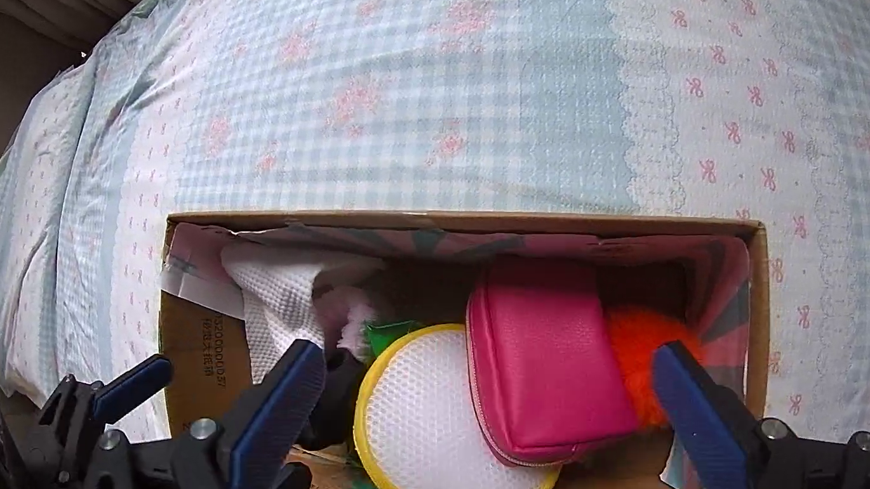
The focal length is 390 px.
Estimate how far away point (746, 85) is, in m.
0.219
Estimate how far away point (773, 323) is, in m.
0.197
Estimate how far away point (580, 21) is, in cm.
25.2
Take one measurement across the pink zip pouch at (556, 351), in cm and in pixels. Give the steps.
Physical span ≈ 6.3 cm
Endpoints: (470, 377), (607, 337)
Span in the image = √((607 − 470)² + (377 − 337)²) = 143 px
